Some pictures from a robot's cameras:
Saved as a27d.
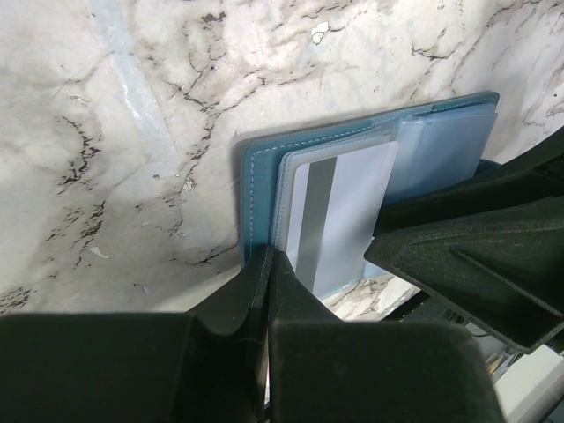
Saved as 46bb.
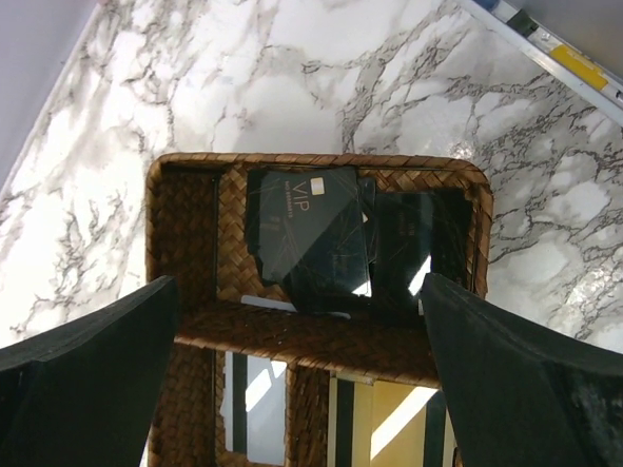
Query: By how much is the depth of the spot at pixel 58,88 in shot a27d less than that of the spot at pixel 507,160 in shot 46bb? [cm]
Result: 17cm
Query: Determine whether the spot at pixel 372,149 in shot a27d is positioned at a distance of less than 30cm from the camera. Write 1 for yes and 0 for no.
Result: 1
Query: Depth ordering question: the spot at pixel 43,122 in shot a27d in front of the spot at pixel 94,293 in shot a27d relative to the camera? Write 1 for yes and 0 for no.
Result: 1
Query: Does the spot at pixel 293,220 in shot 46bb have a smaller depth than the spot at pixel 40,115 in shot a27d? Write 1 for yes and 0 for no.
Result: 0
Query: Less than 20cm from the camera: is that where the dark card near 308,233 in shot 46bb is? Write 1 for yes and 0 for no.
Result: 0
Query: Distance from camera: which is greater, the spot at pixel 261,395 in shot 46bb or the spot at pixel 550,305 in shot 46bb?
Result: the spot at pixel 261,395 in shot 46bb
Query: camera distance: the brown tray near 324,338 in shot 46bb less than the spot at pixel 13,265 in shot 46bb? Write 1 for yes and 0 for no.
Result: 1
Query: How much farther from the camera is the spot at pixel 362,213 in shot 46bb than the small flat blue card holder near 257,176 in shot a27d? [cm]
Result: 15cm
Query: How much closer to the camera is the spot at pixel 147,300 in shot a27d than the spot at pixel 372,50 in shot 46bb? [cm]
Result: 14cm
